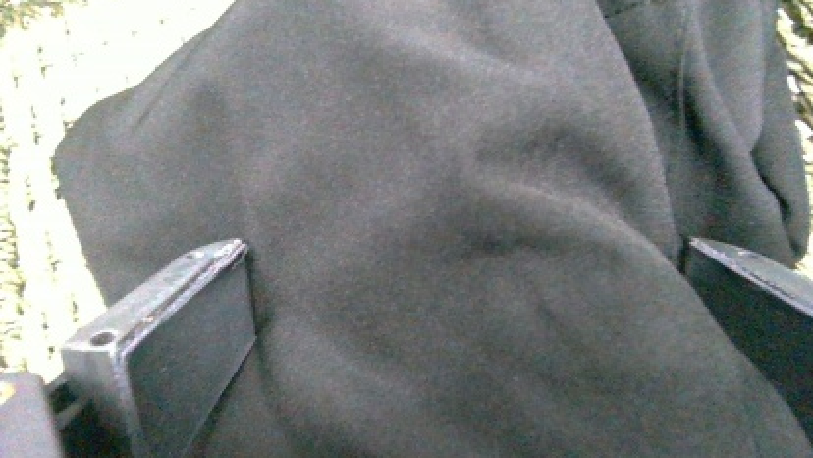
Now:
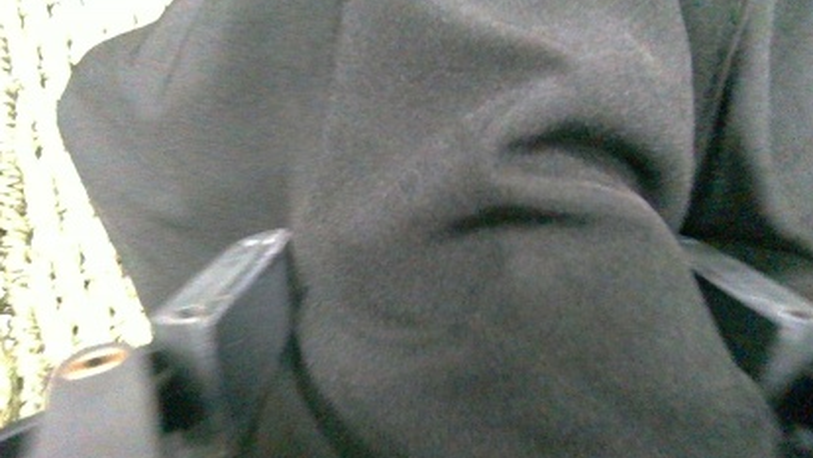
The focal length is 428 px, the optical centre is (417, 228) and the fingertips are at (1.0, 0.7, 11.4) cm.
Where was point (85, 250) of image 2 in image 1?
[77, 298]
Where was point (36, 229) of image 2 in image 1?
[28, 280]
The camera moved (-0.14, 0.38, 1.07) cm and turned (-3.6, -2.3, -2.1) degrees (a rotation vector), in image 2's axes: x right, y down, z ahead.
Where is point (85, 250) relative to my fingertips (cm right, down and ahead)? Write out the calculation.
In image 1: (77, 298)
Lens distortion: small
Without the rotation = (77, 298) rotated by (3.6, 2.3, 2.1) degrees = (105, 257)
Disparity in x = 105 - 85 = 20 px
Pixels from centre = 105 - 417 = -312 px
Depth = (focal length * move right - pixels from centre * move ahead) / disparity = (428 * (-0.14) - (-312) * 1.07) / 20 = (-59.92 - (-333.84)) / 20 = 273.92 / 20 = 13.7 cm
Right of the camera: about -10.8 cm
Down from the camera: about 0.7 cm
Offset = (right, down, depth) - fingertips = (-10.8, 0.7, 13.7) - (1.0, 0.7, 11.4) = (-11.8, 0.0, 2.3) cm
Would the fingertips close on that exact spot? no
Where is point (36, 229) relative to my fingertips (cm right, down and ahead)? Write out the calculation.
In image 1: (28, 280)
Lens distortion: small
Without the rotation = (28, 280) rotated by (3.6, 2.3, 2.1) degrees = (59, 238)
Disparity in x = 59 - 36 = 23 px
Pixels from centre = 59 - 417 = -358 px
Depth = (focal length * move right - pixels from centre * move ahead) / disparity = (428 * (-0.14) - (-358) * 1.07) / 23 = (-59.92 - (-383.06)) / 23 = 323.14 / 23 = 14.0 cm
Right of the camera = (x - centre x) * depth / focal length = (36 - 417) * 14.0 / 428 = -12.5 cm
Down from the camera = (y - centre y) * depth / focal length = (229 - 228) * 14.0 / 428 = 0.0 cm
Offset = (right, down, depth) - fingertips = (-12.5, 0.0, 14.0) - (1.0, 0.7, 11.4) = (-13.5, -0.7, 2.6) cm
Would the fingertips close on that exact spot? no
